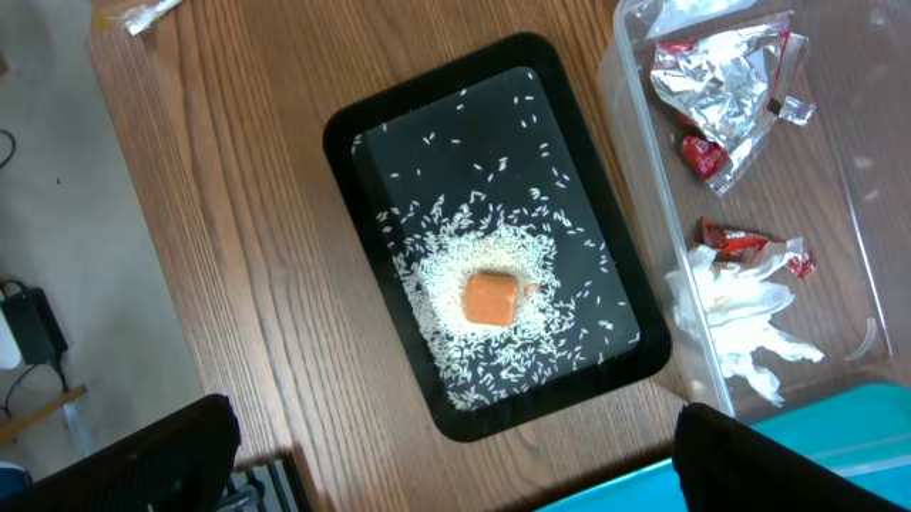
Is a small cleared corner of the counter enough for the orange cube at (491, 290) if it's enough for the black tray at (523, 50)?
[A] yes
[B] no
A

Suppose the robot's fingers can barely span the black tray at (523, 50). Would they span the orange cube at (491, 290)?
[A] yes
[B] no
A

